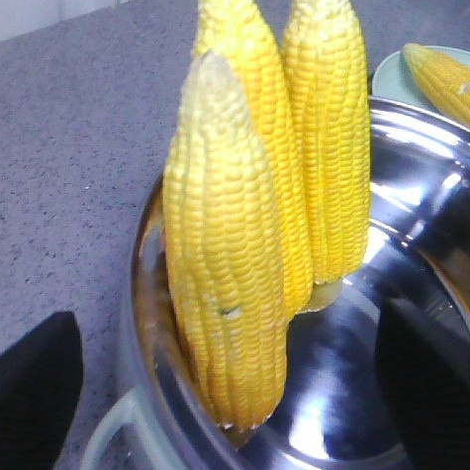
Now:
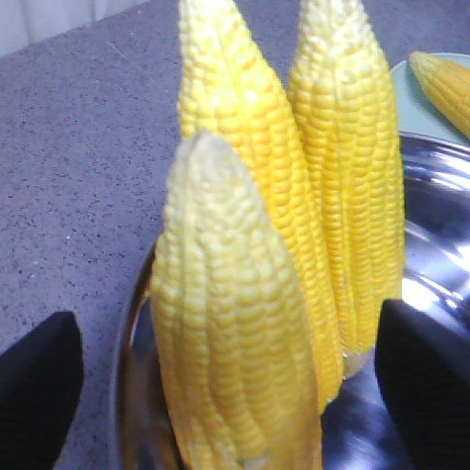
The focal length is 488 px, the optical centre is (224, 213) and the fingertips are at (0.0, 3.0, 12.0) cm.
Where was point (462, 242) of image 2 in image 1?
[415, 194]
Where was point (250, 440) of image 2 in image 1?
[228, 292]
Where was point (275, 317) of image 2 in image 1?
[252, 193]
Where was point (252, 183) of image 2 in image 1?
[242, 94]
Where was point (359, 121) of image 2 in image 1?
[334, 73]
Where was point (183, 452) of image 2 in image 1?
[178, 313]
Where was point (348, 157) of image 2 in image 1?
[324, 104]
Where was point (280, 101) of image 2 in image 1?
[271, 50]
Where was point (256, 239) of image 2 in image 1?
[242, 134]
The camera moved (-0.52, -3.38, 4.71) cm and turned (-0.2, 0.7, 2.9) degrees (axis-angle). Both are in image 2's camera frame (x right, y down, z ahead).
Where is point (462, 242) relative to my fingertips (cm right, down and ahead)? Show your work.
Same point in image 1: (415, 194)
Lens distortion: small
With the camera's turn undone = (415, 194) rotated by (0.2, -0.7, -2.9) degrees = (407, 183)
Disparity in y = 183 - 242 = -59 px
Pixels from centre = 183 - 213 = -30 px
Depth = (focal length * move down - pixels from centre * move ahead) / disparity = (488 * (-3.38) - (-30) * 4.71) / (-59) = (-1649.44 - (-141.3)) / (-59) = -1508.14 / (-59) = 25.6 cm
Right of the camera = (x - centre x) * depth / focal length = (462 - 224) * 25.6 / 488 = 12.5 cm
Down from the camera = (y - centre y) * depth / focal length = (242 - 213) * 25.6 / 488 = 1.5 cm
From the fingertips = (right, down, depth) - fingertips = (12.5, 1.5, 25.6) - (0.0, 3.0, 12.0) = (12.5, -1.5, 13.6) cm
Would the fingertips close on that exact spot? no
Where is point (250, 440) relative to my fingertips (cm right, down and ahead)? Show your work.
Same point in image 1: (228, 292)
Lens distortion: small
With the camera's turn undone = (228, 292) rotated by (0.2, -0.7, -2.9) degrees = (226, 290)
Disparity in y = 290 - 440 = -150 px
Pixels from centre = 290 - 213 = 77 px
Depth = (focal length * move down - pixels from centre * move ahead) / disparity = (488 * (-3.38) - 77 * 4.71) / (-150) = (-1649.44 - 362.67) / (-150) = -2012.11 / (-150) = 13.4 cm
Right of the camera = (x - centre x) * depth / focal length = (250 - 224) * 13.4 / 488 = 0.7 cm
Down from the camera = (y - centre y) * depth / focal length = (440 - 213) * 13.4 / 488 = 6.2 cm
From the fingertips = (right, down, depth) - fingertips = (0.7, 6.2, 13.4) - (0.0, 3.0, 12.0) = (0.7, 3.2, 1.4) cm
Would the fingertips close on that exact spot? no
